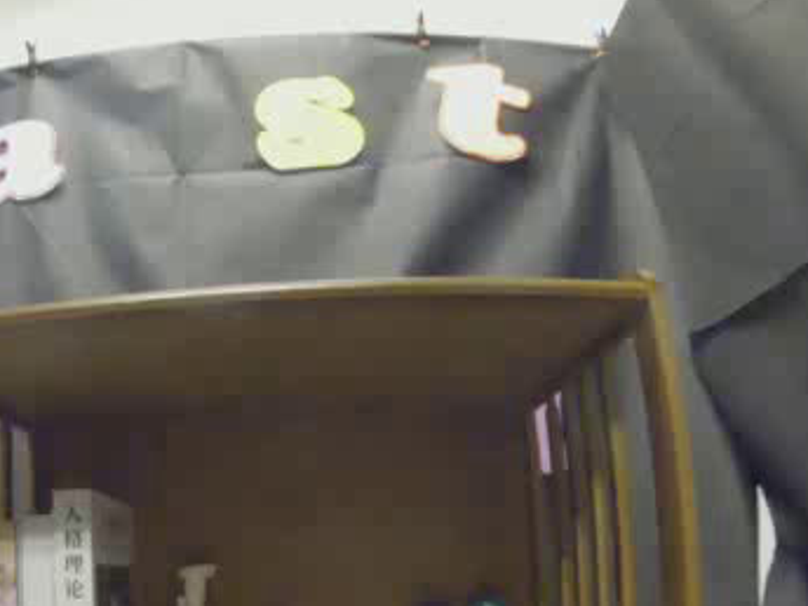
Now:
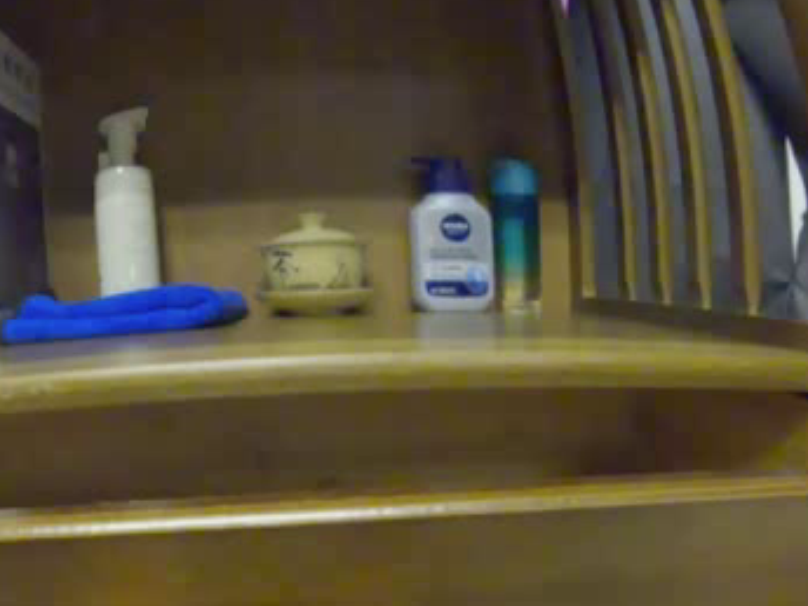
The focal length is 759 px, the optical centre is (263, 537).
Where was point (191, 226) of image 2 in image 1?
out of view
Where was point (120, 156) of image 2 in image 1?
[194, 602]
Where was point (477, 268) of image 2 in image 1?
out of view
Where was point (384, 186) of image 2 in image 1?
out of view
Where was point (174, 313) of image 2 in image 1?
out of view
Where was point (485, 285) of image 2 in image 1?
out of view
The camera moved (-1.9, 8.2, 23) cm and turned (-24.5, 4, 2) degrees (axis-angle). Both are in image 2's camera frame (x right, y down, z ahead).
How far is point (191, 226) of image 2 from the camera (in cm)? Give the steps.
Match in image 1: out of view, so can't triangulate
Depth ≈ 54.2 cm
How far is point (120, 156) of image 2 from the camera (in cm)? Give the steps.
Match in image 1: (194, 602)
Lens distortion: too large to triangulate
Depth ≈ 49.4 cm
